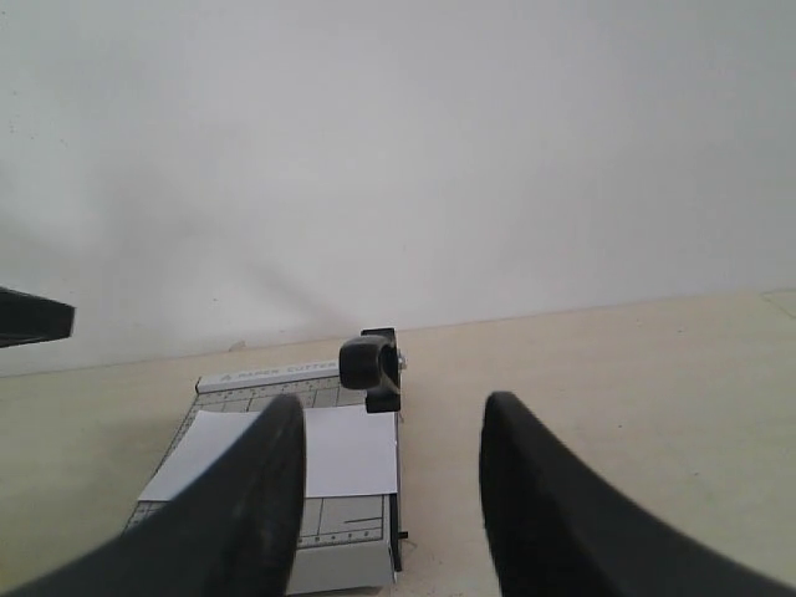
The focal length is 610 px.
### Please give the three-axis offset from the jaws to the paper at 352,460. Use inches. Roughly is fine. Use a full sentence.
My fingers reach the paper at 352,460 once I move 1 in left, 8 in down and 11 in forward.

### do i go right to grab the grey gridded cutter board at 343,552? Reply YES or NO.
NO

### Robot self-check: advance 4 in in gripper direction; still short of the grey gridded cutter board? Reply YES or NO.
YES

### As the gripper's camera sees it, which way, up or down, to aim at the grey gridded cutter board? Use a full sentence.
To face the grey gridded cutter board head-on, the arm should shift in its camera frame down.

